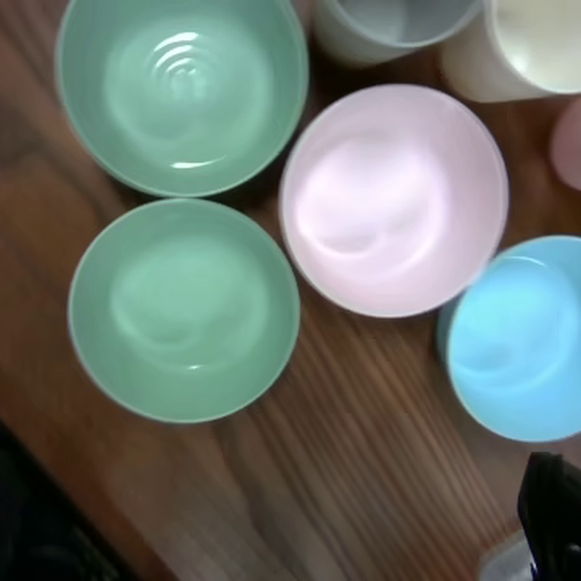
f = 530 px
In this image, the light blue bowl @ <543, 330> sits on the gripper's right.
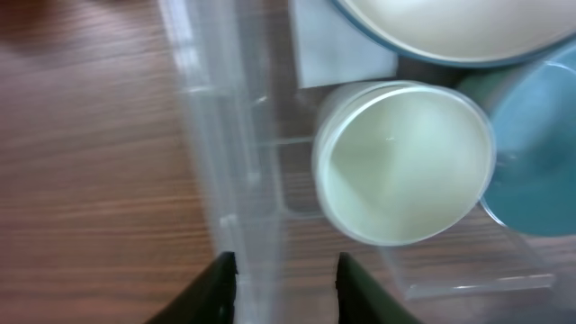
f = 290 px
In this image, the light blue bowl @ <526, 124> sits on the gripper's right.
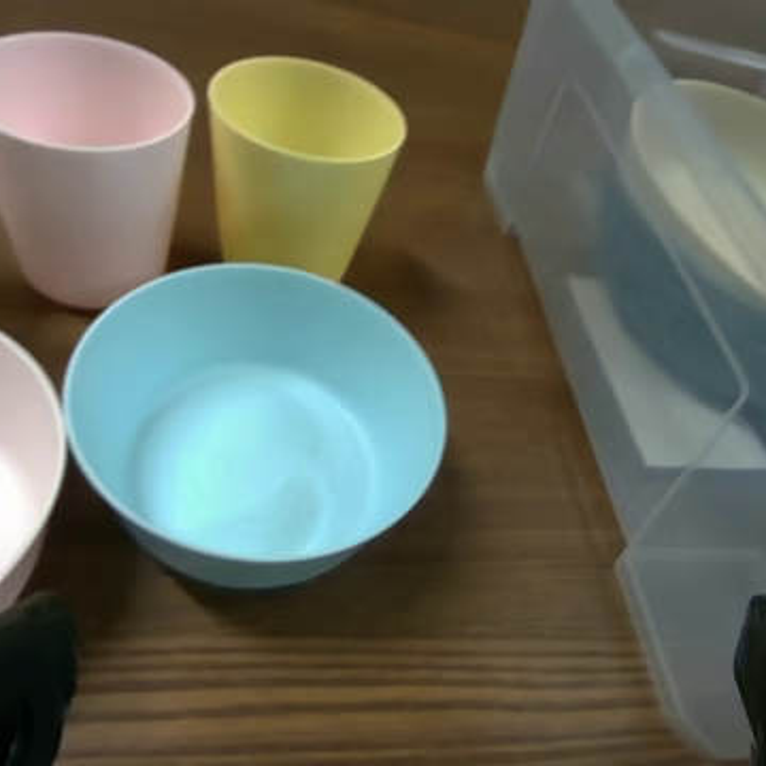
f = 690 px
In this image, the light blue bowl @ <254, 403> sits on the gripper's left.
